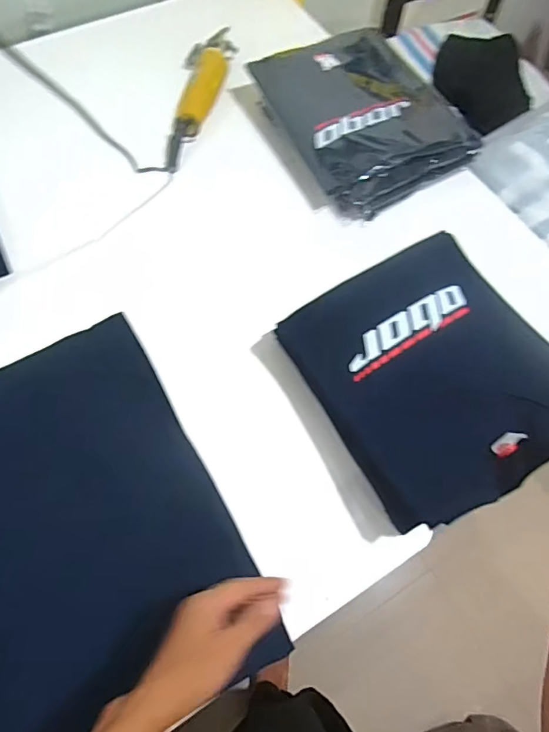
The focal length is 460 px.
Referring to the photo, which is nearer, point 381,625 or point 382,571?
point 382,571

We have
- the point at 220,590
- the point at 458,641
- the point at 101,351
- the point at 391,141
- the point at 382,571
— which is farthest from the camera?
the point at 458,641

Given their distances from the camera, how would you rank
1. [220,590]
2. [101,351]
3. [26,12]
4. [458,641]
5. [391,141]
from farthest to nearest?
[458,641], [26,12], [391,141], [101,351], [220,590]

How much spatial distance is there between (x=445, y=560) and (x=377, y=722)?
0.484 meters

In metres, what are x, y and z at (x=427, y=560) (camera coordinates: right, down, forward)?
(0.462, 0.588, 1.399)

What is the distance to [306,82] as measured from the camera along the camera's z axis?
85.3 cm

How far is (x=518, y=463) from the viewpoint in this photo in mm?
556

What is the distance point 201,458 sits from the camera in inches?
25.17

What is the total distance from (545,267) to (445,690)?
1191 millimetres

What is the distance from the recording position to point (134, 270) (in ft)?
2.595

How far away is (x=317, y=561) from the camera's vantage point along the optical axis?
0.589 meters

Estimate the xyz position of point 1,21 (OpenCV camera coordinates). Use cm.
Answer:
(-62.4, -78.8, 105.6)

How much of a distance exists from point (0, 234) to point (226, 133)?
17.08 inches

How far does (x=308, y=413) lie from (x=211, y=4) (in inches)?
40.34

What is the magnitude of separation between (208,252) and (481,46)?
822 mm

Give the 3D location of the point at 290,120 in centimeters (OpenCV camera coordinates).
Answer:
(3.0, -45.2, 85.2)

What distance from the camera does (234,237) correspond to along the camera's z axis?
81.9 centimetres

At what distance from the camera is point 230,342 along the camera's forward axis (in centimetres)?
70.7

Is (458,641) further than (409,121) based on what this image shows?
Yes

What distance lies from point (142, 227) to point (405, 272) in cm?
46.1

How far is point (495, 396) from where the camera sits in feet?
1.922

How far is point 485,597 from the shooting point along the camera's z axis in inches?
51.42

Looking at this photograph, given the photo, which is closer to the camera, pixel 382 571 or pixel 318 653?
pixel 382 571
